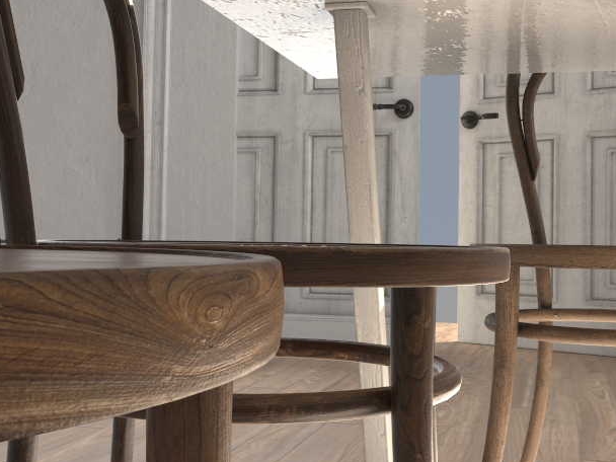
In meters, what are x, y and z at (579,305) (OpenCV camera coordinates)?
(1.10, 0.30, 3.63)

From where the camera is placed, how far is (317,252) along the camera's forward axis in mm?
640

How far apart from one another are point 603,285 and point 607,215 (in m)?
0.28

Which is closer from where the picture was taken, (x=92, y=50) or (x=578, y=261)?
(x=578, y=261)

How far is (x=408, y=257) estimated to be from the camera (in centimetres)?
66

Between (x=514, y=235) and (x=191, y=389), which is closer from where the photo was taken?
(x=191, y=389)

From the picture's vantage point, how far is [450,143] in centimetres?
4463

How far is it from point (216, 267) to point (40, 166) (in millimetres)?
4043

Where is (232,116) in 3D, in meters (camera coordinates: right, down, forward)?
(-0.32, -0.49, 3.83)

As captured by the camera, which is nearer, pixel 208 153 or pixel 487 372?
pixel 487 372

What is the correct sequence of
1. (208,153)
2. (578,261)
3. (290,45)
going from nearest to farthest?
1. (578,261)
2. (290,45)
3. (208,153)

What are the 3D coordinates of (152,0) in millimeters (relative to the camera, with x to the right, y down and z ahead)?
(-678, -1005, 3906)

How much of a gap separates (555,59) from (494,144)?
250 centimetres

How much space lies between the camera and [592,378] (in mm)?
2989

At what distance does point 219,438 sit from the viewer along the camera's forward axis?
35 centimetres

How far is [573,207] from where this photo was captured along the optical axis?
12.0 ft

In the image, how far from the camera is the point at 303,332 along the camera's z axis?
12.2ft

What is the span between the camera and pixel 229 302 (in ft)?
0.71

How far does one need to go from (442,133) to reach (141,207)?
146ft

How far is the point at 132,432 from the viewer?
100cm

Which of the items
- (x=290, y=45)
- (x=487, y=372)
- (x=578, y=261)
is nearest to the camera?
(x=578, y=261)

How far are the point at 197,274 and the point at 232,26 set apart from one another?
3.75 m

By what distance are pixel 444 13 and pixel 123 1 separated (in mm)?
408
